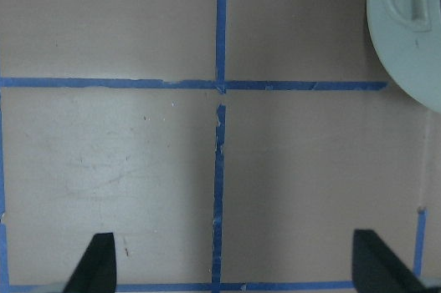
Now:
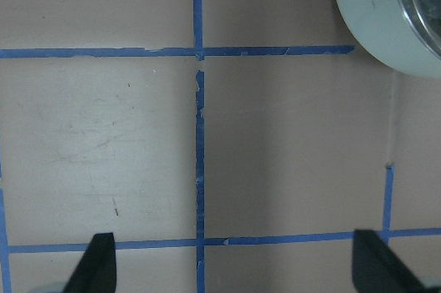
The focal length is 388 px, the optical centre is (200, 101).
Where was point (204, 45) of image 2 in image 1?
[226, 78]
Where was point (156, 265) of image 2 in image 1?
out of view
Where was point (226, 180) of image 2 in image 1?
[245, 222]
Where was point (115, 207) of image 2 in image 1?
[126, 247]
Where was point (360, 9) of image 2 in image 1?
[399, 47]
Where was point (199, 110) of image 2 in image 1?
[219, 146]
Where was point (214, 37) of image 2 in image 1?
[237, 70]
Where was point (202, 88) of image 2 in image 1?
[223, 123]
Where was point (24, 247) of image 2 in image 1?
[27, 287]
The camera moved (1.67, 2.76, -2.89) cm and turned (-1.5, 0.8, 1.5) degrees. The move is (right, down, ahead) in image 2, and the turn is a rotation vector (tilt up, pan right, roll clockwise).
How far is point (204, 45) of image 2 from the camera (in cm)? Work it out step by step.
Match in image 1: (226, 78)
Lens distortion: small
Corrected for the turn = (226, 78) rotated by (1.5, -0.8, -1.5) degrees = (220, 67)
Disparity in y = 67 − 45 = 22 px
Pixels from centre = 67 − 101 = -34 px
Depth = (focal length × move down − pixels from centre × move ahead) ÷ disparity = (388 × 2.76 − (-34) × (-2.89)) ÷ 22 = (1070.88 − 98.26) ÷ 22 = 972.62 ÷ 22 = 44.2 cm
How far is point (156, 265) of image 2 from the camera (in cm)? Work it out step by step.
Match in image 1: out of view, so can't triangulate
Estimated depth ≈ 48.5 cm
